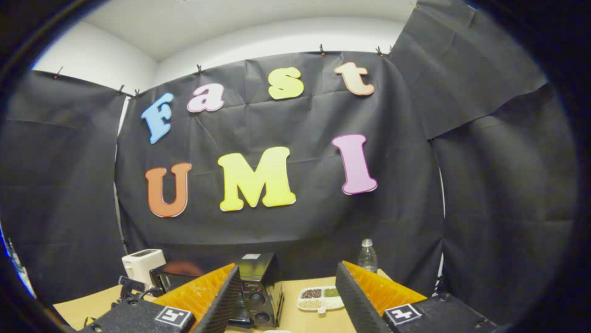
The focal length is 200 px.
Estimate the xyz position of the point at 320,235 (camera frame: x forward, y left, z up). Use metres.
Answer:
(0.787, -0.111, -0.329)

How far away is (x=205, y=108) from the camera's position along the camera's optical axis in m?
0.96

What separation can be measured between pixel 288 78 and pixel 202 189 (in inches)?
31.50

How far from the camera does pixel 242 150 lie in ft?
2.98

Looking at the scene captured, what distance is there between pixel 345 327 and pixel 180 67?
2327 mm

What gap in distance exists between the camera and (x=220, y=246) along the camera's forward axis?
0.79 metres

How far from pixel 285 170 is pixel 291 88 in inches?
19.98

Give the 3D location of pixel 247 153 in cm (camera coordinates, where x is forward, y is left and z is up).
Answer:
(90.4, 22.3, 7.1)

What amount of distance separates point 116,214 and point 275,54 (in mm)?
1545

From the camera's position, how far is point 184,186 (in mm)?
866

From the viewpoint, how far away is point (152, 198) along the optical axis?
85.5 cm

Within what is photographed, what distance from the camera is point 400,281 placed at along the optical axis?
2.323 feet

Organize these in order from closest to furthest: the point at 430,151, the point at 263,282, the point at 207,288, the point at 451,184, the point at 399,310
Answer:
the point at 399,310
the point at 207,288
the point at 263,282
the point at 451,184
the point at 430,151

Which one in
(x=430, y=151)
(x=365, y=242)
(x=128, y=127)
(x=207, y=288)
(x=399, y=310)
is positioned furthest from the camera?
(x=128, y=127)

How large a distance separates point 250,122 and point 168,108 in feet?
1.85

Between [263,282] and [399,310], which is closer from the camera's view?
[399,310]

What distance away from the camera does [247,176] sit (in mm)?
874

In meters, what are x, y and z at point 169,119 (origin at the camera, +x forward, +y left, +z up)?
(0.961, 0.731, 0.341)

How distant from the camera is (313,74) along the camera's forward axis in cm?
100.3

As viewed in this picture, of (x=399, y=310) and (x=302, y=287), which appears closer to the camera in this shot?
(x=399, y=310)

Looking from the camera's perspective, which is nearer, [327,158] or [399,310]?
[399,310]

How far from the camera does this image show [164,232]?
811mm

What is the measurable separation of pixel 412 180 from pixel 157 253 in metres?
1.28
